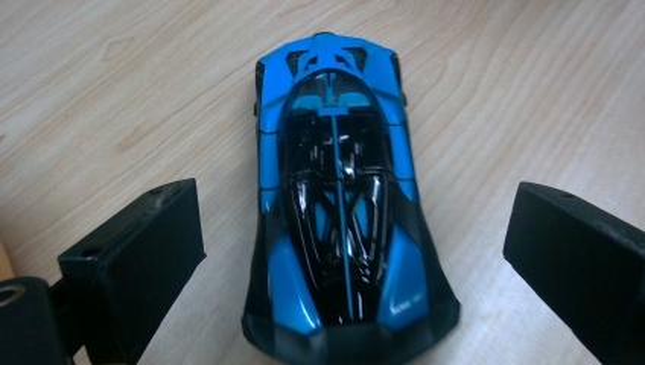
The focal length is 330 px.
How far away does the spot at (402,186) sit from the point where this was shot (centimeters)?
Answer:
I'd estimate 12 cm.
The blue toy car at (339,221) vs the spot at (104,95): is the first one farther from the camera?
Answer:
No
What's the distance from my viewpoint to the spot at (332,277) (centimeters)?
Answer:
It's 10 cm away.
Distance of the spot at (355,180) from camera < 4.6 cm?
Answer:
No
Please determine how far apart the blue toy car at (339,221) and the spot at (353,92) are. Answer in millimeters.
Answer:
Approximately 50 mm.
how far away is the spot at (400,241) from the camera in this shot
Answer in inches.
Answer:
Around 4 in.
